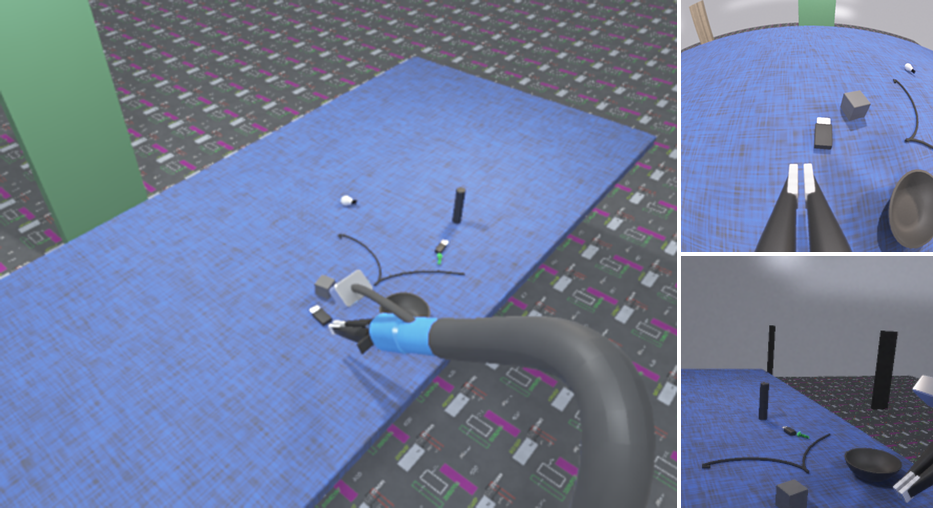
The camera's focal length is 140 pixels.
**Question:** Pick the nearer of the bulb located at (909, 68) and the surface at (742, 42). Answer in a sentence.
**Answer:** Checking the bulb located at (909, 68) against the surface at (742, 42), the one with less depth is the bulb located at (909, 68).

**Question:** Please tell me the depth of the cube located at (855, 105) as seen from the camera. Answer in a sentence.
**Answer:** The picture puts the cube located at (855, 105) at a depth of 17.7 cm.

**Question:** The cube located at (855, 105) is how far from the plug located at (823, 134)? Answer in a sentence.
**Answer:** From the plug located at (823, 134) to the cube located at (855, 105) it is 5.8 cm.

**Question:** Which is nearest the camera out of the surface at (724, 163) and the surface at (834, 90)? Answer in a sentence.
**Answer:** For the surface at (724, 163) versus the surface at (834, 90), closer to the camera is the surface at (724, 163).

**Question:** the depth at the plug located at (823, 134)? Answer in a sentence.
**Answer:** From the viewpoint of this photo, the plug located at (823, 134) is 17.3 cm away.

